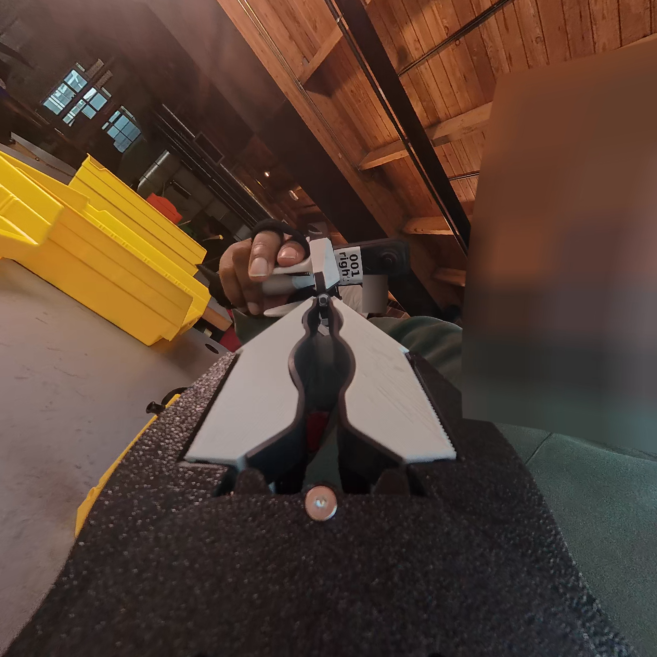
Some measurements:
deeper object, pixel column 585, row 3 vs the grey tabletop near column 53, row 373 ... Pixel column 585, row 3.
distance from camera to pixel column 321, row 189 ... 404.9 centimeters.
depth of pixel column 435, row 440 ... 6.8 centimeters.
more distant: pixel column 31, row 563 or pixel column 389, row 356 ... Pixel column 31, row 563.
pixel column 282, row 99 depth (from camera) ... 349.9 centimeters.
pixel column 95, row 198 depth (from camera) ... 58.6 centimeters.
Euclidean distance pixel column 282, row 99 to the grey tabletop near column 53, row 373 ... 440.3 centimeters.
